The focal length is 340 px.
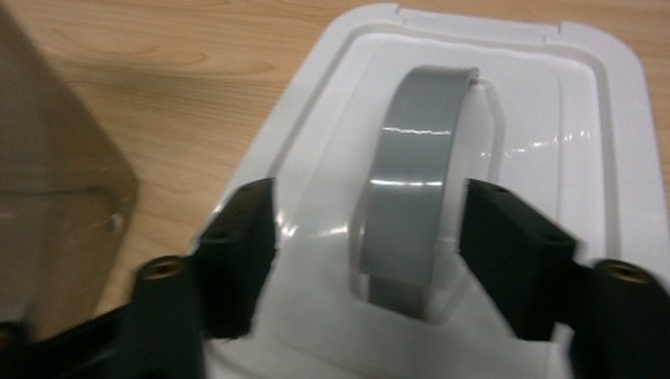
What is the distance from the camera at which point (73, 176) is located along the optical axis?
0.183 m

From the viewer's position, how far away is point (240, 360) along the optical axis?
0.125 meters

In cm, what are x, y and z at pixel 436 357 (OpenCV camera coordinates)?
(3.6, 6.0, 12.1)

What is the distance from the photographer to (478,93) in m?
0.186

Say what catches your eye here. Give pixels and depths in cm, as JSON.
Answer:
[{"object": "grey handle", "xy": [414, 172], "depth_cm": 12.0}, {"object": "white lid", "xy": [569, 119], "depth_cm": 17.1}]

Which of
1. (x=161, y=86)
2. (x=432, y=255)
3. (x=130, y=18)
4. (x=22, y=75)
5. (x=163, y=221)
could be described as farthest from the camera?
(x=130, y=18)

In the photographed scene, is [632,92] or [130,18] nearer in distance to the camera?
[632,92]

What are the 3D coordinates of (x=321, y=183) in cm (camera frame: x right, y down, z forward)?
(-0.6, -0.2, 16.5)

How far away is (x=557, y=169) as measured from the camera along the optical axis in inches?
6.16

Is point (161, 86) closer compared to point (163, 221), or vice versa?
point (163, 221)

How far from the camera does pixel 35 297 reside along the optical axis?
0.148 metres

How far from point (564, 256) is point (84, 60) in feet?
0.975

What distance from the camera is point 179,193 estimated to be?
17.0 cm

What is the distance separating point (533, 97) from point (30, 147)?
0.928ft

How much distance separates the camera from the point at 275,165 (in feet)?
0.568

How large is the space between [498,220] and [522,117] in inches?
4.60

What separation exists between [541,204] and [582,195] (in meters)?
0.019

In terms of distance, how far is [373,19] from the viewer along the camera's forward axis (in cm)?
22.8
